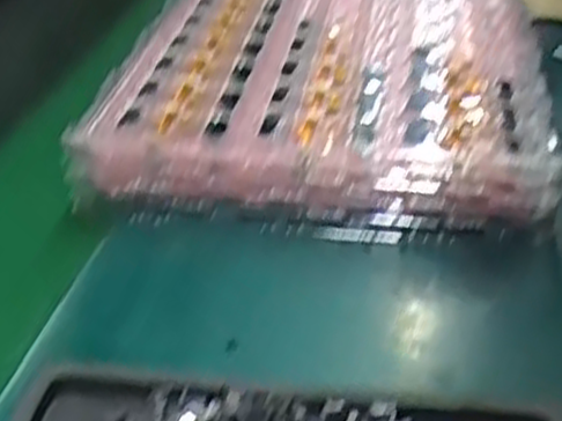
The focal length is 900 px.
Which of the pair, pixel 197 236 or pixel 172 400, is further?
pixel 197 236

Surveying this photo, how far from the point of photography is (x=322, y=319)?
1.870ft

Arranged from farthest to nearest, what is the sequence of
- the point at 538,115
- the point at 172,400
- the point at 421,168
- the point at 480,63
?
1. the point at 480,63
2. the point at 538,115
3. the point at 421,168
4. the point at 172,400

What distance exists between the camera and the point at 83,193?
56.2 centimetres

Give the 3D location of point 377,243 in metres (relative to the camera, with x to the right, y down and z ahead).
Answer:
(0.059, 0.020, 0.554)

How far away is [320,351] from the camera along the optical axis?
578 millimetres

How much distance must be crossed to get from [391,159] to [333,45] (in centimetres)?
19.0

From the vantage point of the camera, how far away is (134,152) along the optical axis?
1.810 feet

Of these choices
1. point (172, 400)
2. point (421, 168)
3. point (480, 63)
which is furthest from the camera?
point (480, 63)

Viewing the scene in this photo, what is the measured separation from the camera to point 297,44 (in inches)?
27.13

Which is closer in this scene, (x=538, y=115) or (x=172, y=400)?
(x=172, y=400)

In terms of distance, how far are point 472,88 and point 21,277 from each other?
1.234ft

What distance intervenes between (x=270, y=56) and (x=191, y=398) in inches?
12.41

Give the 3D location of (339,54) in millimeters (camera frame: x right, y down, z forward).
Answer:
(44, -116, 677)

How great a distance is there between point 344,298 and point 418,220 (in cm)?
6.7

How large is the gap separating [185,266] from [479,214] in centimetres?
18.5

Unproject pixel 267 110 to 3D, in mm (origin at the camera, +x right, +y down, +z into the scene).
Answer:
(-9, -66, 602)

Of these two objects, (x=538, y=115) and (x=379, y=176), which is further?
(x=538, y=115)

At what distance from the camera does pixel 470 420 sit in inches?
15.80

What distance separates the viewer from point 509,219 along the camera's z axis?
543 millimetres

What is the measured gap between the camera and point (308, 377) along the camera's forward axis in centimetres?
58.3

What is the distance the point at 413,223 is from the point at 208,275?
13.3 centimetres

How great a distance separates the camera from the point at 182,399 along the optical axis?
41.0 centimetres
